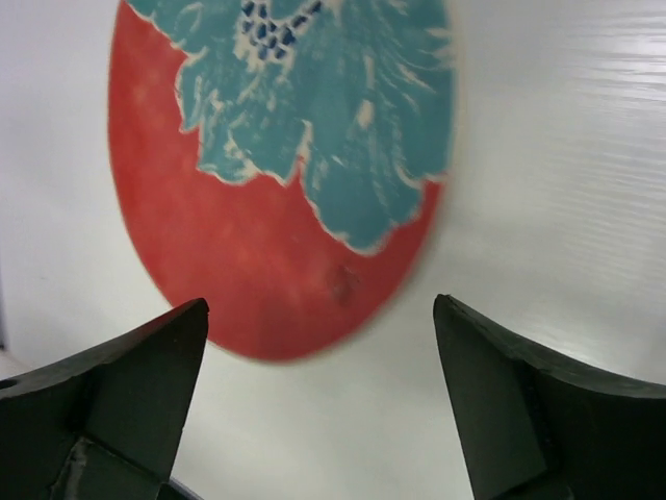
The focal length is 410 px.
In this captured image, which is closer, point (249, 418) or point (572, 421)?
point (572, 421)

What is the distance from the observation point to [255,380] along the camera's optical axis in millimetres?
295

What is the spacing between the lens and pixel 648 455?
0.052m

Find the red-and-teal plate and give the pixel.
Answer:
[281, 177]

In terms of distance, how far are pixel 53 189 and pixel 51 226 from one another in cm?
4.0

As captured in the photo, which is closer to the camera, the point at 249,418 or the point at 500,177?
the point at 500,177

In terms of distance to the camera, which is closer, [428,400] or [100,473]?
[100,473]

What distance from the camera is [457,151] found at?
20.4 centimetres

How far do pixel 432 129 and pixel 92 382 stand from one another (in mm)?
180

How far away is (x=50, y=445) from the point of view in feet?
0.222

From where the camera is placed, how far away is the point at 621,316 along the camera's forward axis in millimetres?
179

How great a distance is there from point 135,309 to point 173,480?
15.9 cm

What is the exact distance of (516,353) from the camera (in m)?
0.089

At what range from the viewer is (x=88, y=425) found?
78 millimetres

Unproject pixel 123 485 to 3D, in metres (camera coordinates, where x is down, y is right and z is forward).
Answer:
(0.052, -0.047, 0.090)

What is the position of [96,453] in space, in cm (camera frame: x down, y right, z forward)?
(4.0, -4.7, 8.0)

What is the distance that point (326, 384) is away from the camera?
0.264m

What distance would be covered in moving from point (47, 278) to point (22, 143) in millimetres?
140
